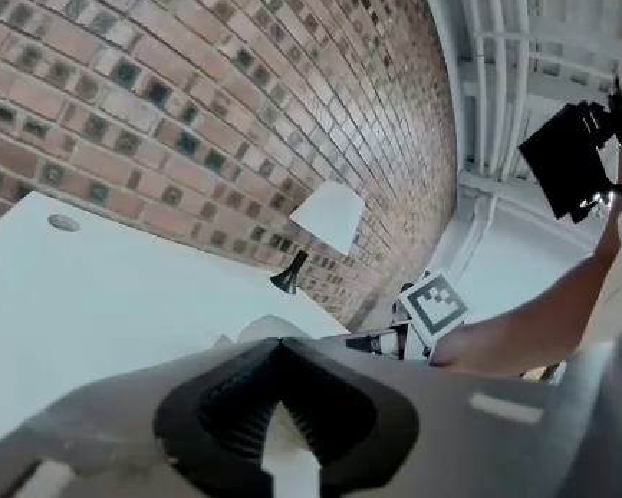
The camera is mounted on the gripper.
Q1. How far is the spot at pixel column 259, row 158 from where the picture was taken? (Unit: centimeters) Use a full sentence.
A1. The camera sees the spot at pixel column 259, row 158 at a depth of 52.8 cm.

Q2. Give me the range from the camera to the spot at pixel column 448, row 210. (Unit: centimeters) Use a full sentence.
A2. Along the camera's viewing axis, the spot at pixel column 448, row 210 is 223.4 cm out.

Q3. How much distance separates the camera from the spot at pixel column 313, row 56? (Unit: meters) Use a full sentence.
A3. The range from the camera to the spot at pixel column 313, row 56 is 0.479 m.

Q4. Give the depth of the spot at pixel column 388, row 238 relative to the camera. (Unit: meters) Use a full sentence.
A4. The spot at pixel column 388, row 238 lies at roughly 1.387 m from the camera.

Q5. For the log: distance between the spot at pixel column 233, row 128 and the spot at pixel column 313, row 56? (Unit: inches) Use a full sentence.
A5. The direct distance between the spot at pixel column 233, row 128 and the spot at pixel column 313, row 56 works out to 12.9 in.

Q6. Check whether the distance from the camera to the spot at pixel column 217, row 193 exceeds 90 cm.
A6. no

